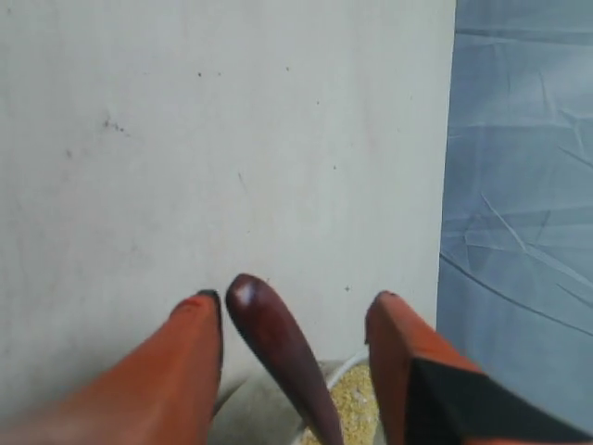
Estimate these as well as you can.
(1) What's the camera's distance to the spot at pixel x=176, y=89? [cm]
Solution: 16
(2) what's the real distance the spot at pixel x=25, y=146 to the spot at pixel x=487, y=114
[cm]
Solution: 56
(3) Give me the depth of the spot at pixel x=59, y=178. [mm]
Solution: 126
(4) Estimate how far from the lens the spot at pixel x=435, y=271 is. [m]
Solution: 0.48
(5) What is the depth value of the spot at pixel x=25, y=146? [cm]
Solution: 12
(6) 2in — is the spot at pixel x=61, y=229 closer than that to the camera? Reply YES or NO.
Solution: NO
